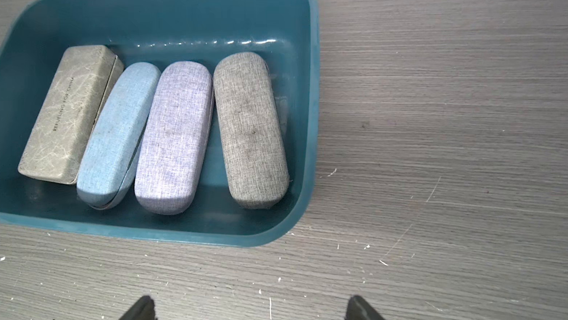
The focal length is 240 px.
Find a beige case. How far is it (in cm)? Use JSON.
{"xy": [90, 70], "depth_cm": 27.4}
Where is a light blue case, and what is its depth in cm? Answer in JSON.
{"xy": [111, 154], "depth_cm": 23.7}
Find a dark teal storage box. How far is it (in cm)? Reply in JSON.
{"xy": [205, 18], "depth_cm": 28.2}
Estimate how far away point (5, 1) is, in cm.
45.0
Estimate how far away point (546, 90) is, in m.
0.234
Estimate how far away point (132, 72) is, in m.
0.264
